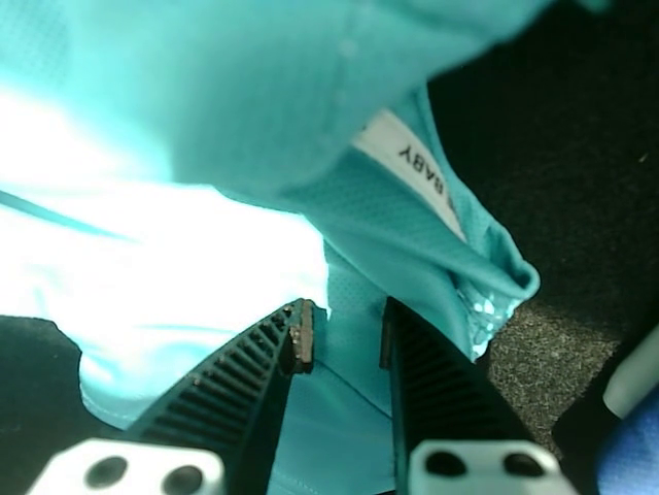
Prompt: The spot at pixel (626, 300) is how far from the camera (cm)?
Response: The camera is 12.9 centimeters from the spot at pixel (626, 300).

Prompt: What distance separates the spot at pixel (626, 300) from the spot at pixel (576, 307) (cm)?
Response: Straight line: 1.3 centimeters.

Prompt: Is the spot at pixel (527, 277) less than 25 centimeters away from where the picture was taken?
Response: yes

